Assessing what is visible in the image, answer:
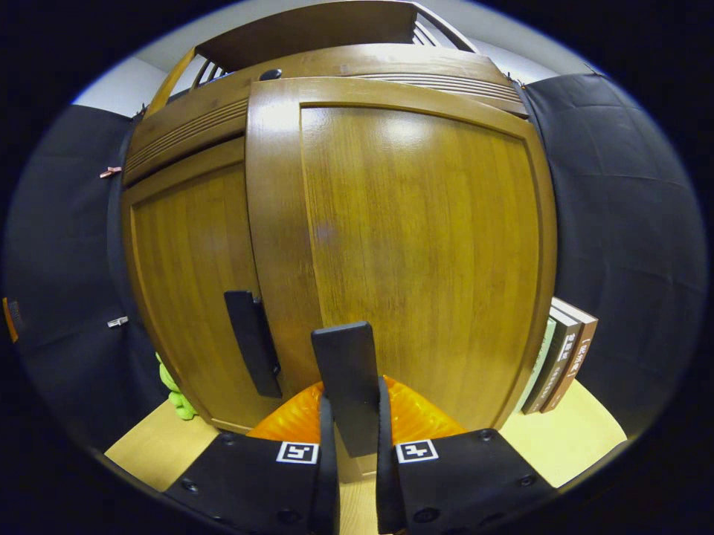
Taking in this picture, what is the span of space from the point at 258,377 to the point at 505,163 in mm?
336

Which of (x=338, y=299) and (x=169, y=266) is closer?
(x=338, y=299)

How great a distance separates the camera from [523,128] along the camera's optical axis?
0.536ft

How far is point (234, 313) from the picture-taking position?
188mm

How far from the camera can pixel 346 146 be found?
13.9cm

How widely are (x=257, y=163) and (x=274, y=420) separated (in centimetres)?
15.2

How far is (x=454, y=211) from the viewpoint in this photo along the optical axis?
168mm

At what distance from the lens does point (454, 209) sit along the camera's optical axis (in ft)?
0.55

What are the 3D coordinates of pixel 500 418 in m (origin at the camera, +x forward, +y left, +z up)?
(0.246, -0.224, -0.262)

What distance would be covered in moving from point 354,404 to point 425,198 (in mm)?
157

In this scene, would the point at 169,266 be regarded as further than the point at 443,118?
Yes

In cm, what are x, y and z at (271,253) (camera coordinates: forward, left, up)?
(13.0, 4.9, 0.9)

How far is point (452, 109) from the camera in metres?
0.15

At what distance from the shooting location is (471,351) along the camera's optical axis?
0.20 metres

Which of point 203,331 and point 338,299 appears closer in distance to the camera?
point 338,299

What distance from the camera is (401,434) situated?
0.07 metres

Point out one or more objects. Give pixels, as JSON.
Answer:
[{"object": "tabletop", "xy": [575, 438]}]

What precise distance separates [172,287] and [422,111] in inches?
13.45
